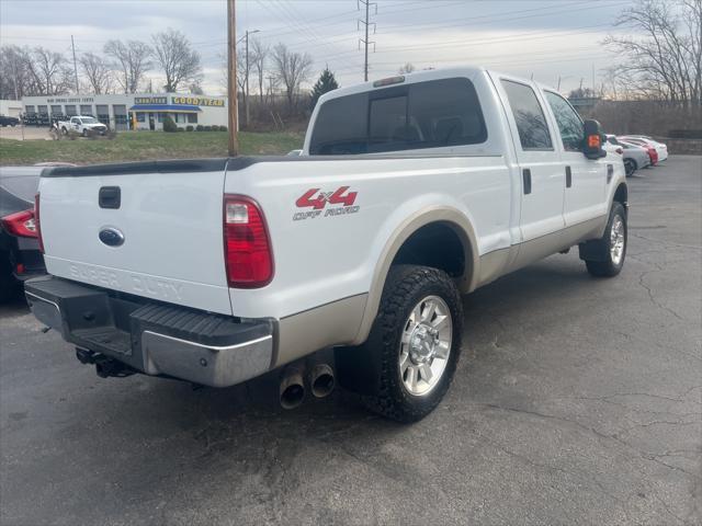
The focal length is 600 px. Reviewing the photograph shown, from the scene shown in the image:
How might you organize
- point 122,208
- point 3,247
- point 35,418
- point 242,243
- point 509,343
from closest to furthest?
point 242,243 → point 122,208 → point 35,418 → point 509,343 → point 3,247

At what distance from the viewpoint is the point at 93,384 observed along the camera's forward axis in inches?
163

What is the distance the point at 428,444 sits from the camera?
323 cm

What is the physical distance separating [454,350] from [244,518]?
1.64 m

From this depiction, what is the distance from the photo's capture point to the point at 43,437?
134 inches

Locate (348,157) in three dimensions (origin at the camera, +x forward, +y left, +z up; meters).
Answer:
(2.87, 0.01, 0.51)

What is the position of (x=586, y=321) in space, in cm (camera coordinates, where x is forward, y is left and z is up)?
(526, -207, -52)

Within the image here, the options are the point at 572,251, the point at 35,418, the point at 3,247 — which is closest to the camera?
the point at 35,418

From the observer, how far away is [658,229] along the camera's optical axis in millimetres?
10602

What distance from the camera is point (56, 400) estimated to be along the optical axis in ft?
12.7

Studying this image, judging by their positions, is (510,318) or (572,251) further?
(572,251)

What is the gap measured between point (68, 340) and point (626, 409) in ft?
10.5

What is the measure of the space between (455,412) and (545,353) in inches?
49.9

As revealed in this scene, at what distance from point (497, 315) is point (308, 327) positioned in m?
3.23

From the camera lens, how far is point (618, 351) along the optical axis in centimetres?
454

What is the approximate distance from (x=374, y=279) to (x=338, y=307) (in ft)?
0.92

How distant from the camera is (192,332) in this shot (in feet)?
8.07

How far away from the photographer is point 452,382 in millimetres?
3994

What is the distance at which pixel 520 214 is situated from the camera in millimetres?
4359

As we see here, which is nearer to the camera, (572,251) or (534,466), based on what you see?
(534,466)

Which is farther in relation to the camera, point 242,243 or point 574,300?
point 574,300

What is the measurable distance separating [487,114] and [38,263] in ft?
14.1

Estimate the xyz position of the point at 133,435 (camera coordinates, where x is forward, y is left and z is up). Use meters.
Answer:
(3.40, 1.24, -0.98)
